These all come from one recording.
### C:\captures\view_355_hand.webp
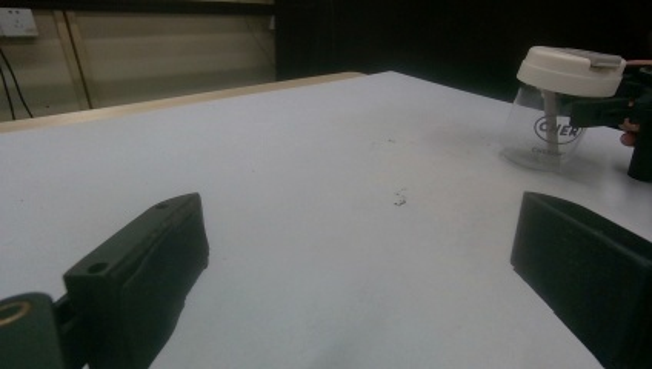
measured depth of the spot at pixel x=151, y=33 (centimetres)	138
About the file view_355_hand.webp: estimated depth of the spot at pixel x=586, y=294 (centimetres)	7
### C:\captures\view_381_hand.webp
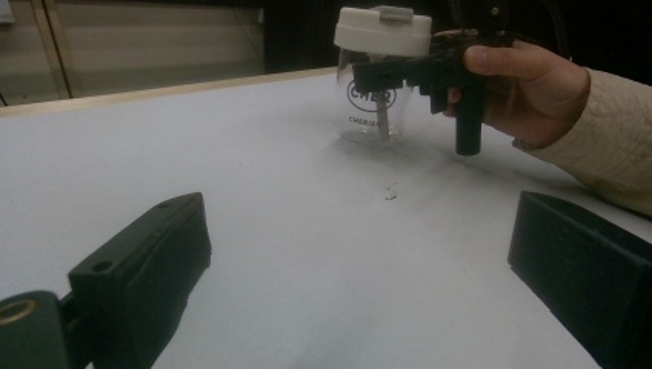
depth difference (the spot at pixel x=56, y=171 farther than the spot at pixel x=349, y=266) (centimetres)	5
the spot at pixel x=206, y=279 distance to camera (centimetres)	18
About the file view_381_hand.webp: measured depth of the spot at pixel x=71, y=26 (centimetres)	119
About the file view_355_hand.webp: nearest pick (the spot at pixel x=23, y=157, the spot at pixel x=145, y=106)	spot at pixel x=23, y=157
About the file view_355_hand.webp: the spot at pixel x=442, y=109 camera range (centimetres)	52
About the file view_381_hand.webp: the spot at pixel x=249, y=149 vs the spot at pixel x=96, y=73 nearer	spot at pixel x=249, y=149
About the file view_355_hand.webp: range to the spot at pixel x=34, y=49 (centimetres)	114
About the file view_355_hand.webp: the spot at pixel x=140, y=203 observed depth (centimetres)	25
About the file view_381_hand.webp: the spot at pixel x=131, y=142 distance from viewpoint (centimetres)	30
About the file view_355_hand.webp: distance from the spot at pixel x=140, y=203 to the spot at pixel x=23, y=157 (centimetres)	14
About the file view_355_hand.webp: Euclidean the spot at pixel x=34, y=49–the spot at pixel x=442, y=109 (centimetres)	138
